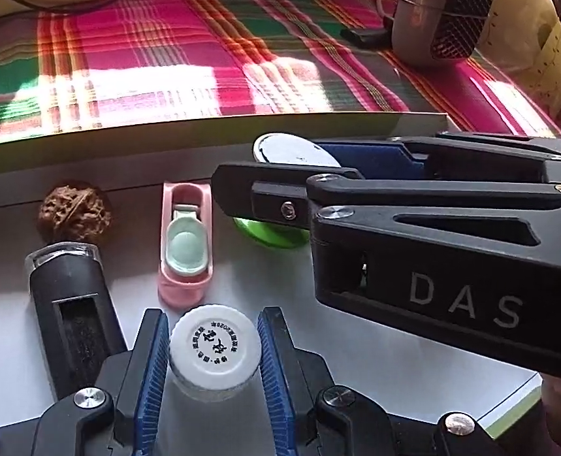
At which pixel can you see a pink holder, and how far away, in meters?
(187, 255), 0.129 meters

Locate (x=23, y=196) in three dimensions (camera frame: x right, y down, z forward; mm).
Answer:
(-103, -12, 138)

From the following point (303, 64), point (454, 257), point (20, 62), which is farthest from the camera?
point (303, 64)

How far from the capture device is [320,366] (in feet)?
0.317

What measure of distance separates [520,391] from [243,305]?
0.141 metres

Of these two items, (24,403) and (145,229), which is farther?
(145,229)

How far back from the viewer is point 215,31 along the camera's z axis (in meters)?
0.274

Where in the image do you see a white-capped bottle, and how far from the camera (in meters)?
(215,349), 0.112 meters

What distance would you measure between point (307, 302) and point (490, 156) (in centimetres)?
8.7

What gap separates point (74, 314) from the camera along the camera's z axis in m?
0.105

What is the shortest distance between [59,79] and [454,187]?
21.4 cm

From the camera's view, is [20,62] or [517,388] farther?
[20,62]

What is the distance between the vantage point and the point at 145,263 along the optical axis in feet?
0.476

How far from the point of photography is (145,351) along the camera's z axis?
0.312 ft

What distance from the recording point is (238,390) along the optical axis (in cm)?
11.2

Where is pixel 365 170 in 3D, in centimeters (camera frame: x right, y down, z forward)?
(3.2, -2.1, 14.6)

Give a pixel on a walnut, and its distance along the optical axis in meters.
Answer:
(74, 212), 0.122 meters

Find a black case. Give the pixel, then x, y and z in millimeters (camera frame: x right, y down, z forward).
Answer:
(74, 317), at (-59, 27, 104)

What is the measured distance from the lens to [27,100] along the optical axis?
7.05 inches

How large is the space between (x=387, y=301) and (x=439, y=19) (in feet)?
0.983

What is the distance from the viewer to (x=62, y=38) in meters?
0.224

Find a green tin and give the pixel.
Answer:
(273, 232)
